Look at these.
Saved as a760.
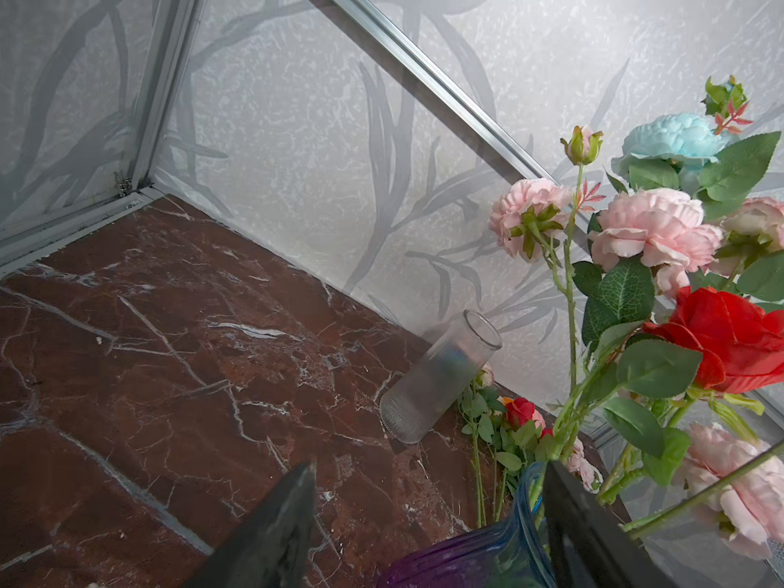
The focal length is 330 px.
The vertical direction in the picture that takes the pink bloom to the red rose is down.
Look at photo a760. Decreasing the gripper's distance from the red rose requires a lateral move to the right.
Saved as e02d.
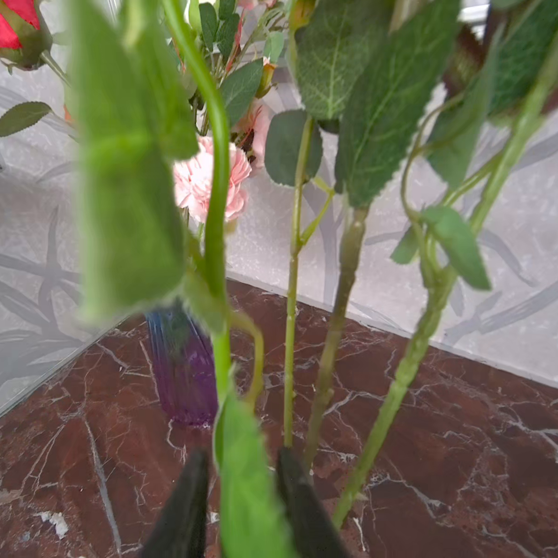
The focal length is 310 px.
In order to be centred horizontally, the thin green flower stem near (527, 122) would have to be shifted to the left.
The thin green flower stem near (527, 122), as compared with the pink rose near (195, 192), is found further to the right in the image.
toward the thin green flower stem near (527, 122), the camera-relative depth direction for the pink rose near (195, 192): closer
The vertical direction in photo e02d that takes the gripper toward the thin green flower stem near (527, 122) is up.
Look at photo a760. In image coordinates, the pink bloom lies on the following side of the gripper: right.
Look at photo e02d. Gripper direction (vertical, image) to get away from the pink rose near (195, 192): down.
